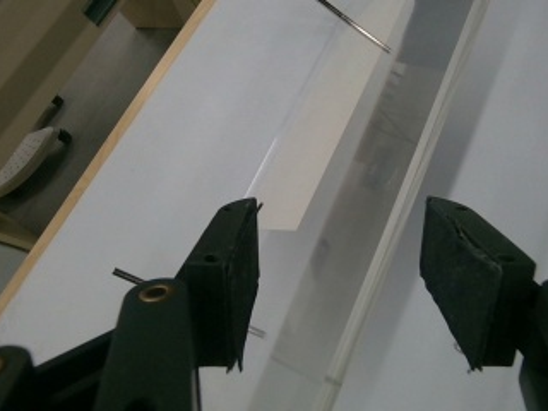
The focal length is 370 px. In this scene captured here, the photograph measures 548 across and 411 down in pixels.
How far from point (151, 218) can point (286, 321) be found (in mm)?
188

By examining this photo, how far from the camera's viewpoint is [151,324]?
0.06 metres

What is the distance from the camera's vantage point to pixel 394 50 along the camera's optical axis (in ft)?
1.06

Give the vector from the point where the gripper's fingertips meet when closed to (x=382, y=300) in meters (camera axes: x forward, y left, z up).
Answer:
(0.128, -0.054, -0.055)

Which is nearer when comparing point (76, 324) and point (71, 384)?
point (71, 384)

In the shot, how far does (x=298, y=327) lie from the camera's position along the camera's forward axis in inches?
10.22

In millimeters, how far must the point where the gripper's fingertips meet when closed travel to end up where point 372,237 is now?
159

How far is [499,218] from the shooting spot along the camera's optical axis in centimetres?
22.7

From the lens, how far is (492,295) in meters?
0.07

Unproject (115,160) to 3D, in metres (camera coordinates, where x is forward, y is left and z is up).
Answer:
(0.455, 0.187, 0.054)

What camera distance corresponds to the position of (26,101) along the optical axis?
1.25m

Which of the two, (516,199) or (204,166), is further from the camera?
(204,166)

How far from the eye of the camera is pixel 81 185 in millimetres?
501

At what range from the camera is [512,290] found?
2.61 inches

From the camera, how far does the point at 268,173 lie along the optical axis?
33.4 centimetres

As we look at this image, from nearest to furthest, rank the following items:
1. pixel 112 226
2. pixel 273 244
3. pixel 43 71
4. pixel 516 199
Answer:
pixel 516 199
pixel 273 244
pixel 112 226
pixel 43 71

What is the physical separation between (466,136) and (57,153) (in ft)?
6.15

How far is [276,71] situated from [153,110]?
16.9cm

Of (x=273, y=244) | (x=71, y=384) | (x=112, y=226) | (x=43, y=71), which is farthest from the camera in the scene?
(x=43, y=71)

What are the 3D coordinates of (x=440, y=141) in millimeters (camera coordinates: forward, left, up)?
(268, -124, 48)

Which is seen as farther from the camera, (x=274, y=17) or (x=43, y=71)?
(x=43, y=71)

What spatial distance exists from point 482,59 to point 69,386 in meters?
0.33

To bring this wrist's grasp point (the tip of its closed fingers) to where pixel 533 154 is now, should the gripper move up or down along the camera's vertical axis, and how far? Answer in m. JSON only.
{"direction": "up", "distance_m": 0.041}

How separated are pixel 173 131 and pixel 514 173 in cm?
33.8

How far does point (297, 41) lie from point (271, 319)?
286mm

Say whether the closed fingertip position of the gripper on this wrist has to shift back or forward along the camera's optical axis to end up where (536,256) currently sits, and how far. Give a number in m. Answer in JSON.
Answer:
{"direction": "forward", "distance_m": 0.096}

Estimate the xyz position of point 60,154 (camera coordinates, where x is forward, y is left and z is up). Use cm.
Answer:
(173.4, 95.2, 22.7)
